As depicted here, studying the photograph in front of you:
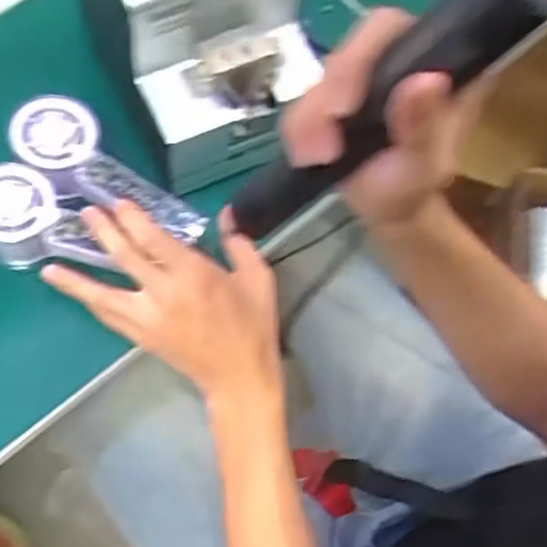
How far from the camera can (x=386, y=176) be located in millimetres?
335

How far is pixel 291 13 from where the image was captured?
1.629 feet

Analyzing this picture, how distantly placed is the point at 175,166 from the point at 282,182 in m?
0.15

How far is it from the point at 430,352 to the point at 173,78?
1.291 ft

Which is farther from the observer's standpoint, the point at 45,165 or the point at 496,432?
the point at 496,432

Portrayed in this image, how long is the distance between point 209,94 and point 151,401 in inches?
10.76

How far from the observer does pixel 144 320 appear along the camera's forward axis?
45.4 cm

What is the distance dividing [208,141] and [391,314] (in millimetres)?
310

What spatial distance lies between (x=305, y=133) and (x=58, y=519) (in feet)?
3.19

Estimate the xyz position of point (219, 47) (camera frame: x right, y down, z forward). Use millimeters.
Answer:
(-37, -150, 469)

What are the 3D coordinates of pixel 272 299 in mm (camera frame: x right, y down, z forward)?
(-1, 18, 476)

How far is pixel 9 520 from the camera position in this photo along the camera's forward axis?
1.07 metres

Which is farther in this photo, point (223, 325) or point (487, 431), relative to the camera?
point (487, 431)

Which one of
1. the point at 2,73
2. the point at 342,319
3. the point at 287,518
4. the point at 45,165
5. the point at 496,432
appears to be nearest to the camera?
the point at 287,518

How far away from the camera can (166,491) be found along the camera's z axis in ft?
1.89

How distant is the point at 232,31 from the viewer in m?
0.46

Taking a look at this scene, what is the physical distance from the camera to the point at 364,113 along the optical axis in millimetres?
322

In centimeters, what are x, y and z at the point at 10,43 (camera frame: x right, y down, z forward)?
(-20.9, -18.1, 54.3)

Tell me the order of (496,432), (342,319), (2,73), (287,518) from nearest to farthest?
(287,518)
(2,73)
(496,432)
(342,319)

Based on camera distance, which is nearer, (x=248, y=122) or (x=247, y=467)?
(x=247, y=467)

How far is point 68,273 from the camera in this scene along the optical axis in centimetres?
46.3

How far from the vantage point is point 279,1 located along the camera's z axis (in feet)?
1.57

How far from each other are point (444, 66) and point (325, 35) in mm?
352
